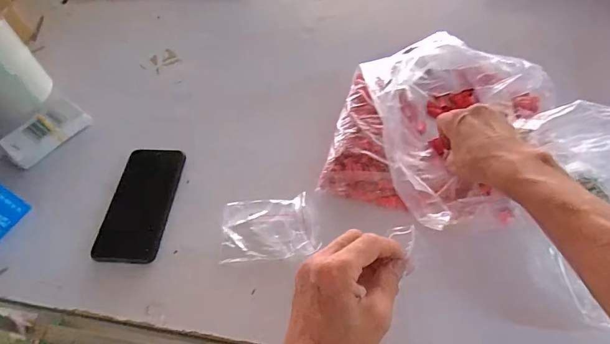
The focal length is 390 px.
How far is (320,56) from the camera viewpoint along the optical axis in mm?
809

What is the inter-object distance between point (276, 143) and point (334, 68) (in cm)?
20.1

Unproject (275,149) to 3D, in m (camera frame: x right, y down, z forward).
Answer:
(-0.061, -0.047, 0.796)

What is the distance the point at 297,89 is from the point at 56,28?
18.77 inches

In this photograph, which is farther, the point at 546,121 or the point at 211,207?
the point at 211,207

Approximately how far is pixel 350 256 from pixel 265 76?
56.0cm

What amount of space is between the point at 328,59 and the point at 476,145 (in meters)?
0.491

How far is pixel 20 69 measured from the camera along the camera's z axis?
1.911ft

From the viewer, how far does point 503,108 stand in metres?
0.484

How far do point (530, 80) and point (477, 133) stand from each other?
0.157 m

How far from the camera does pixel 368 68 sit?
1.746ft

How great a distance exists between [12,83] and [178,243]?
379mm

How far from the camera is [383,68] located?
521 mm

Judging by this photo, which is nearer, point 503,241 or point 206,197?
point 503,241

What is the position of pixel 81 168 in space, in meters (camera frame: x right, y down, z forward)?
(-0.333, -0.005, 0.575)

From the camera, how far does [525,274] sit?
39.9 cm

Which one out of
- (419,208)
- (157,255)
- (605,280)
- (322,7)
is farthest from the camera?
(322,7)

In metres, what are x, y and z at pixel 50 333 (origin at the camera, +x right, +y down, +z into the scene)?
(-0.709, 0.449, 1.076)

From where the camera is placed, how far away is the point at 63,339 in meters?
1.112

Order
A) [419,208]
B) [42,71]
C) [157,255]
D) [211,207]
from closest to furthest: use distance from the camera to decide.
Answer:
1. [419,208]
2. [157,255]
3. [211,207]
4. [42,71]

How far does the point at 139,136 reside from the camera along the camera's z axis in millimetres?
631

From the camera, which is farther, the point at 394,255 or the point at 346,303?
the point at 394,255

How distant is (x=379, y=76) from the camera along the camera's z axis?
508 millimetres
